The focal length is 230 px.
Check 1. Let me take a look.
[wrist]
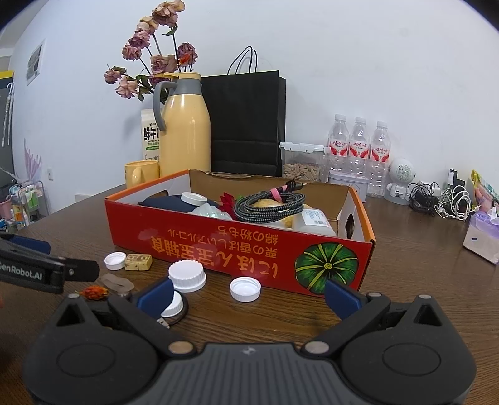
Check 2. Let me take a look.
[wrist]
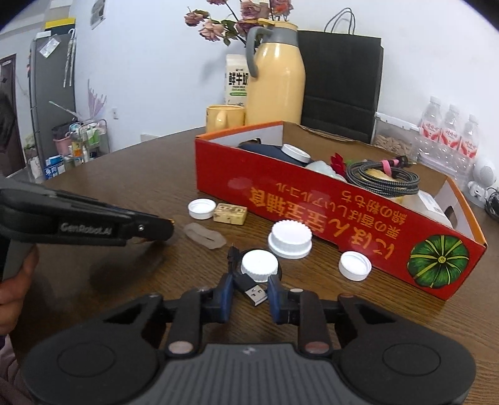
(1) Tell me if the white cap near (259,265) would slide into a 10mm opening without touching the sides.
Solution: no
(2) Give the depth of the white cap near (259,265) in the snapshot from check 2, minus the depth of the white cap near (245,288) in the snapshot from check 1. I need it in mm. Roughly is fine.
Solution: -48mm
